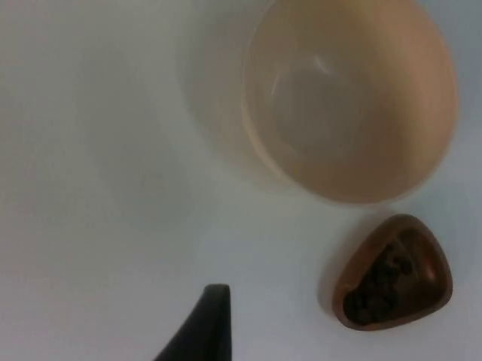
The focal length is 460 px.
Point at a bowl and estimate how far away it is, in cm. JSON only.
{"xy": [349, 98], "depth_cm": 34.6}
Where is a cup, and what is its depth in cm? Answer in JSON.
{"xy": [391, 281], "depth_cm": 33.4}
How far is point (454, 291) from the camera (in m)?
0.362
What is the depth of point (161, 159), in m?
0.315
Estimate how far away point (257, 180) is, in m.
0.331
